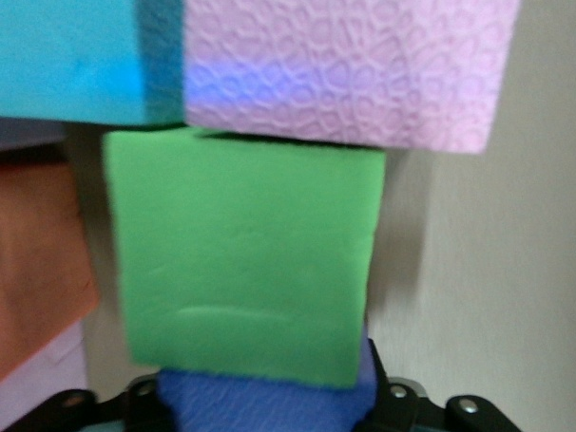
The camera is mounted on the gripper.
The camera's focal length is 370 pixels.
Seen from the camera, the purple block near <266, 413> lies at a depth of 9.1cm.
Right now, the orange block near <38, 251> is 10.6cm from the gripper tips.
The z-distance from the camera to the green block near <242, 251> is 8.1cm.
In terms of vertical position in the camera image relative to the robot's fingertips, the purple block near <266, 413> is further down.
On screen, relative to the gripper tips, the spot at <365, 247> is higher.
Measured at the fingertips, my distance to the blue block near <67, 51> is 13.9cm.
